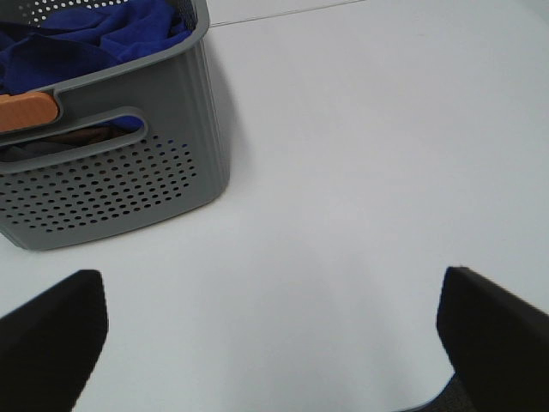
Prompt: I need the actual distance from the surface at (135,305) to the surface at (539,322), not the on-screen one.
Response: The distance is about 0.36 meters.

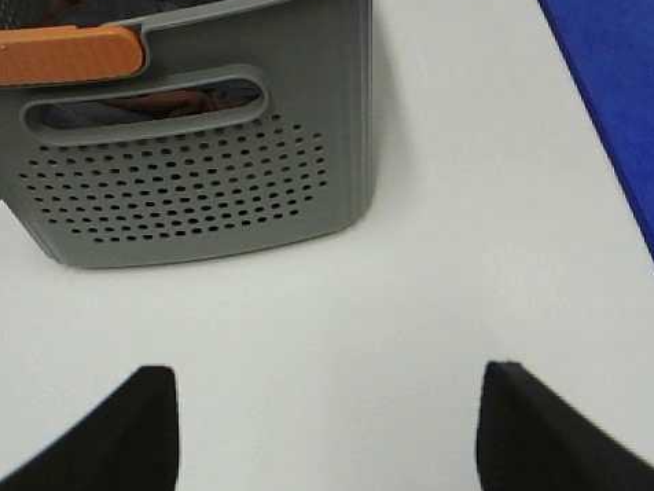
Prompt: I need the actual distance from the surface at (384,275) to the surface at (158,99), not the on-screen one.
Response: The distance is about 0.18 meters.

